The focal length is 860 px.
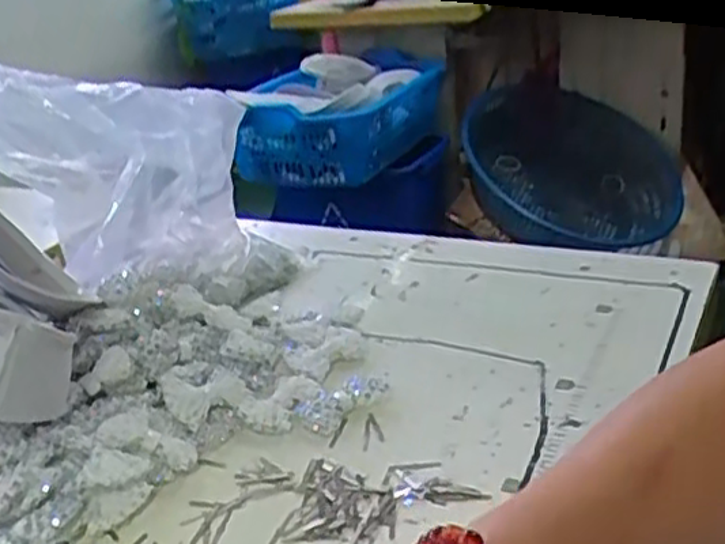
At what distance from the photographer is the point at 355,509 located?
1.462 feet

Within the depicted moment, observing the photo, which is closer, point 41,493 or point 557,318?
point 41,493

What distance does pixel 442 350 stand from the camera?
22.93 inches

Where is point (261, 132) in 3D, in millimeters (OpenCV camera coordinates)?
(-193, -268, 1643)

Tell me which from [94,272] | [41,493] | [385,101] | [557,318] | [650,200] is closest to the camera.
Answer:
[41,493]

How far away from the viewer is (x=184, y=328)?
1.912 ft

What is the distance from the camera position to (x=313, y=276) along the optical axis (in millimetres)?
704

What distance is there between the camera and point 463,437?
1.602 ft

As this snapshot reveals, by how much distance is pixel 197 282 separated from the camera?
24.76 inches

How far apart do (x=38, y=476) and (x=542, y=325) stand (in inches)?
13.22

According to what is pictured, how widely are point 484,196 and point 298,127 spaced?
517mm

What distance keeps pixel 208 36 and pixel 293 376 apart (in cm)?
235.7

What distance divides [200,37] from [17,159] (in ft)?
7.334

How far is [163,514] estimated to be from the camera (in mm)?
457

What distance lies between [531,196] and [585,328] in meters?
1.500

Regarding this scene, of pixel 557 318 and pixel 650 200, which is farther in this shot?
pixel 650 200

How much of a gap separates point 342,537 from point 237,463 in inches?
3.56

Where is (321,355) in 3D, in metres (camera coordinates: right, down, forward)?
(-0.027, 0.055, 0.566)

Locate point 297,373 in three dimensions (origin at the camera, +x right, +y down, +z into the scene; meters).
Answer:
(-0.042, 0.065, 0.552)

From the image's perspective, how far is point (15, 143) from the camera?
0.647 m

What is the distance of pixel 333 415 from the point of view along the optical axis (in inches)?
20.30

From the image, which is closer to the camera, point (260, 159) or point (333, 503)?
point (333, 503)

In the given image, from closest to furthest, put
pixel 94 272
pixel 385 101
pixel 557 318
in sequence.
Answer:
1. pixel 557 318
2. pixel 94 272
3. pixel 385 101
